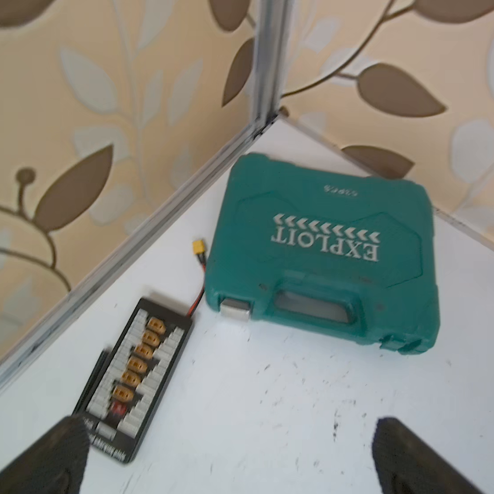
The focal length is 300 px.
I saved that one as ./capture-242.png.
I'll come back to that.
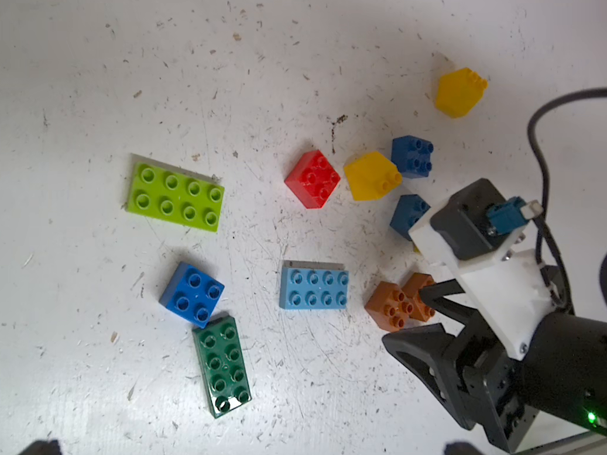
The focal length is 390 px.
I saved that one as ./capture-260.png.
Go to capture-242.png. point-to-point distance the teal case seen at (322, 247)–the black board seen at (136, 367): 23.0 centimetres.
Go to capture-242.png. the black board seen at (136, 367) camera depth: 30.9 centimetres.
